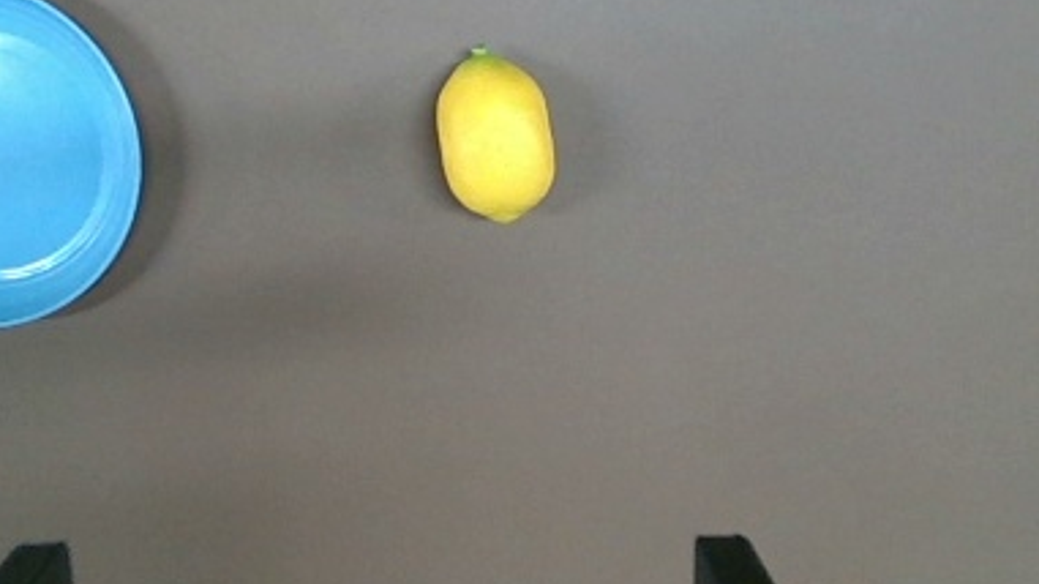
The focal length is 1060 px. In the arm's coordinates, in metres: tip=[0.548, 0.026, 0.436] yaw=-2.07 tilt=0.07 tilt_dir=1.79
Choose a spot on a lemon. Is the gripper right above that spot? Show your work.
Lemon: at (497, 132)
Spot straight below the gripper: (469, 163)
Gap right in the picture ~ 0.015 m
Gap up in the picture ~ 0.017 m
Picture right, in the arm's axes = (cos(yaw), sin(yaw)) = (cos(-2.07), sin(-2.07)) = (-0.479, -0.878)
Picture up, in the arm's axes = (-sin(yaw), cos(yaw)) = (0.878, -0.479)
Move = gap right * picture right + gap up * picture up = 0.015 * (-0.479, -0.878) + 0.017 * (0.878, -0.479) = (0.008, -0.021) m
New position = tip + move = (0.548, 0.026) + (0.008, -0.021) = (0.556, 0.005) m
Length of the move = sqrt(0.008**2 + (-0.021)**2) = 0.022 m
Lined up (within 0.02 m)? 0.022 >= 0.02, so no
